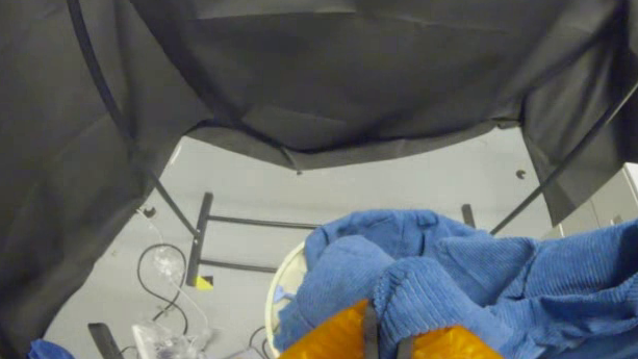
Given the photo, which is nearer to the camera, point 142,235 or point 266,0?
point 266,0

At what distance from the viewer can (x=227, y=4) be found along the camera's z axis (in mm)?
773

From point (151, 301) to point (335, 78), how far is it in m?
0.94

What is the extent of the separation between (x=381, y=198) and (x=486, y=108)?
0.59 m

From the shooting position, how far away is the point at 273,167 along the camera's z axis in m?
1.14

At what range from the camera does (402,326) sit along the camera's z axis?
105 millimetres

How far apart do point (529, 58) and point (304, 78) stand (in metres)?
0.80

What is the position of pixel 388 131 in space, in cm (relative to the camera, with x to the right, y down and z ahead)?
(25.3, -19.7, 117.9)

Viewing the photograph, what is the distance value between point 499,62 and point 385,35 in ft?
1.41

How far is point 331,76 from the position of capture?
3.195 ft

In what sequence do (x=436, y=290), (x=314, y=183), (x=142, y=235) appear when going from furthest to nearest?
(x=314, y=183), (x=142, y=235), (x=436, y=290)

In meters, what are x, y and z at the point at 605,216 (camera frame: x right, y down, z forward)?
(0.574, 0.117, 0.493)

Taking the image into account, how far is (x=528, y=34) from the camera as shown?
0.83 meters

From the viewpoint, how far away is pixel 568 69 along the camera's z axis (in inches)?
38.95

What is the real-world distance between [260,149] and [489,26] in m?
0.90

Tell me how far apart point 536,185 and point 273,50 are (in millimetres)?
1146

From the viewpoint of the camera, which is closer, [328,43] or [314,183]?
[328,43]

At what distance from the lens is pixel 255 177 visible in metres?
1.11

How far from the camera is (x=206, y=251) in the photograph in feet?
3.02

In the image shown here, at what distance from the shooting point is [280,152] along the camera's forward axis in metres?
1.17

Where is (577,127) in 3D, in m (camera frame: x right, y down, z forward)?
(1.072, -0.213, 1.067)

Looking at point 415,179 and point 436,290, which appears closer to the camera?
point 436,290

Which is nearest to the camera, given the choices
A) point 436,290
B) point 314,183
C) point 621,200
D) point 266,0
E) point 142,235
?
point 436,290
